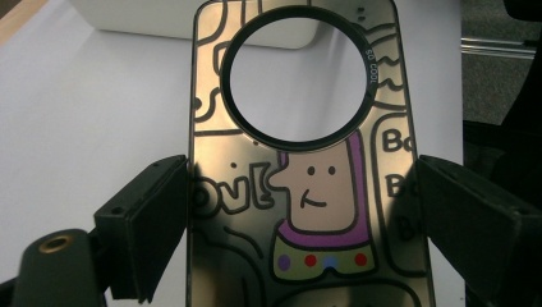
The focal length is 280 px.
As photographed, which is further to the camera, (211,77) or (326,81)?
(326,81)

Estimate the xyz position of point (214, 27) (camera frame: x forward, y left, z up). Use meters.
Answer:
(0.100, 0.021, 0.046)

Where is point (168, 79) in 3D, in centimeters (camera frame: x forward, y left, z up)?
(26.7, 9.9, 7.1)

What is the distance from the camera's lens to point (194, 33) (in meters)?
0.10

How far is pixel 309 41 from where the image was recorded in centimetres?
25.7

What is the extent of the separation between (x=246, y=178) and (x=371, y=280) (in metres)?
0.05

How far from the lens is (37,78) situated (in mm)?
296

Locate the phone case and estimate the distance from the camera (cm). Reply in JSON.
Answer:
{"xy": [307, 192], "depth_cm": 8.5}

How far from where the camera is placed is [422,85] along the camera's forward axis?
221mm

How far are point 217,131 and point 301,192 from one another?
0.03 m

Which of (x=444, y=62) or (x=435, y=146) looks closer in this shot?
(x=435, y=146)

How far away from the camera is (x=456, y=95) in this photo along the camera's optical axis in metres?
0.21

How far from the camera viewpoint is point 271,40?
25.5cm

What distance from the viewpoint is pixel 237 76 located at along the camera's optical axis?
25.6 cm

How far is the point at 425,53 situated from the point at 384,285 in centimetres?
22.4

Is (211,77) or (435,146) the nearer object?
(211,77)

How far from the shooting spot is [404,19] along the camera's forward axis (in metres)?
0.26

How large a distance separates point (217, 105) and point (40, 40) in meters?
0.37
